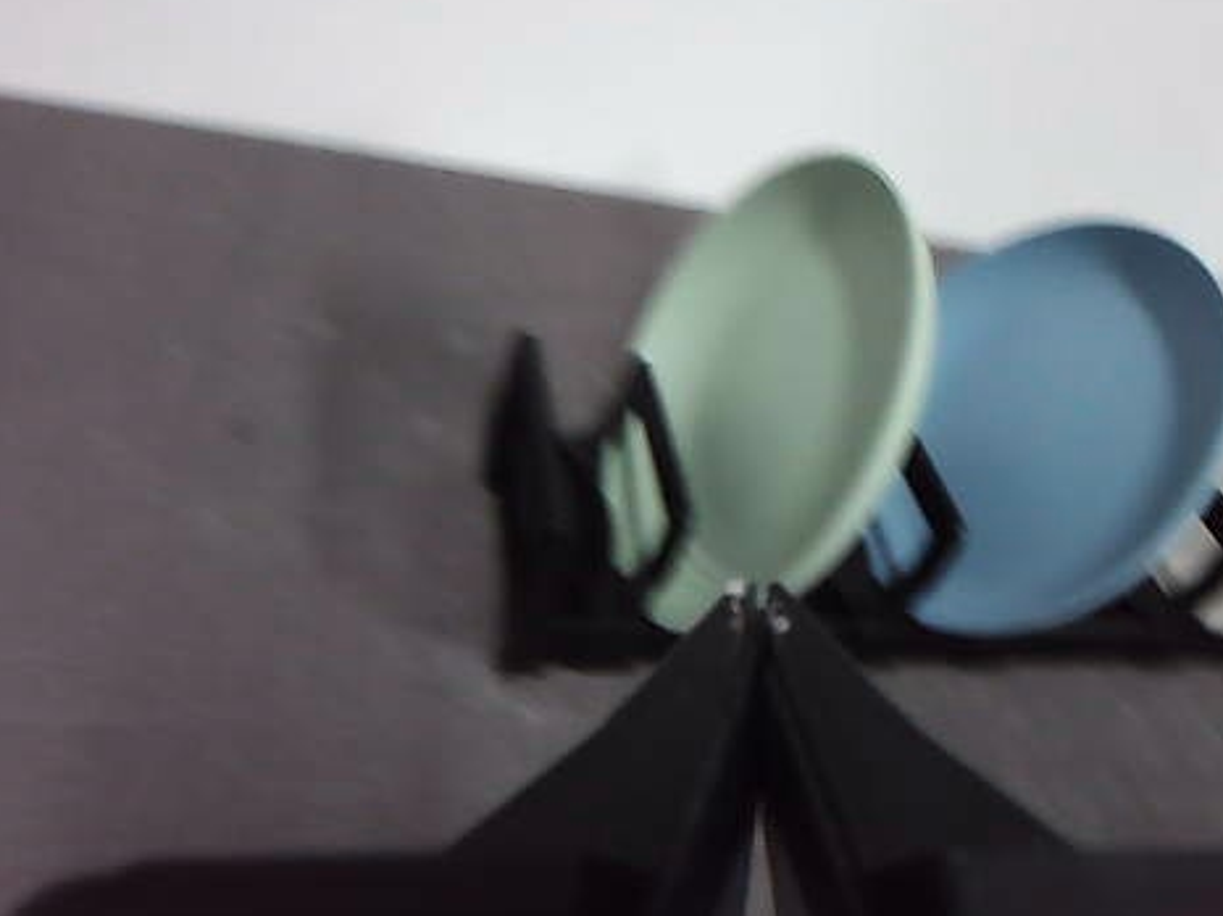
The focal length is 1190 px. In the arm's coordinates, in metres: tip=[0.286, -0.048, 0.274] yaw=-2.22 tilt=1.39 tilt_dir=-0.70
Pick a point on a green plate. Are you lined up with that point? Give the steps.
Green plate: pixel (782, 369)
Spot straight below the gripper: below the image
Error right in the image ≈ 0.058 m
Error up in the image ≈ 0.335 m
Image right, in the arm's axes = (cos(yaw), sin(yaw)) = (cos(-2.22), sin(-2.22)) = (-0.605, -0.797)
Image up, in the arm's axes = (-sin(yaw), cos(yaw)) = (0.797, -0.605)
Move = error right * image right + error up * image up = 0.058 * (-0.605, -0.797) + 0.335 * (0.797, -0.605) = (0.232, -0.249) m
Goal = tip + move = (0.286, -0.048) + (0.232, -0.249) = (0.518, -0.297) m
Length of the move = sqrt(0.232^2 + (-0.249)^2) = 0.340 m
Lined up (within 0.02 m)? 0.340 >= 0.02, so no
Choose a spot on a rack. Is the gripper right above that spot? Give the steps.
Rack: pixel (556, 543)
Spot straight below the gripper: below the image
Error right in the image ≈ -0.017 m
Error up in the image ≈ 0.227 m
Image right, in the arm's axes = (cos(yaw), sin(yaw)) = (cos(-2.22), sin(-2.22)) = (-0.605, -0.797)
Image up, in the arm's axes = (-sin(yaw), cos(yaw)) = (0.797, -0.605)
Move = error right * image right + error up * image up = -0.017 * (-0.605, -0.797) + 0.227 * (0.797, -0.605) = (0.191, -0.124) m
Goal = tip + move = (0.286, -0.048) + (0.191, -0.124) = (0.477, -0.172) m
Length of the move = sqrt(0.191^2 + (-0.124)^2) = 0.228 m
Lined up (within 0.02 m)? 0.228 >= 0.02, so no
